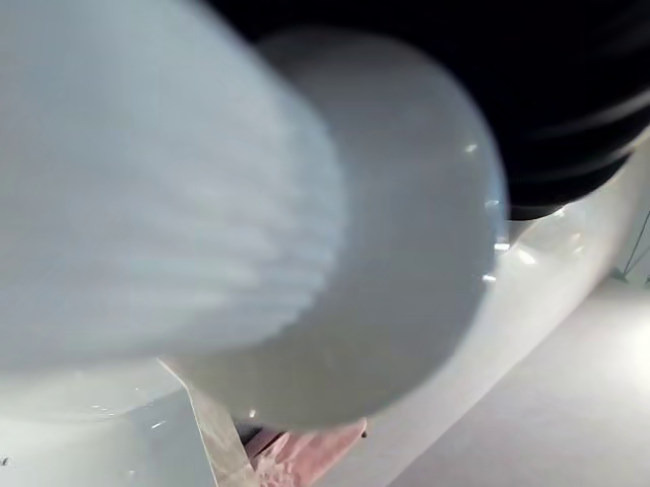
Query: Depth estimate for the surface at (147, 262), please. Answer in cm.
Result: That's 8.1 centimetres.
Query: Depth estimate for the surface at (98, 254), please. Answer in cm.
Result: That's 7.0 centimetres.
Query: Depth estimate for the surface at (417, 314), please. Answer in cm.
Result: That's 9.4 centimetres.
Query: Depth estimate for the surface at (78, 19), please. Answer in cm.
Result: That's 6.0 centimetres.
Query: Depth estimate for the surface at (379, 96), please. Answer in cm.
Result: That's 8.8 centimetres.
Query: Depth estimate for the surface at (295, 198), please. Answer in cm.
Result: That's 10.1 centimetres.
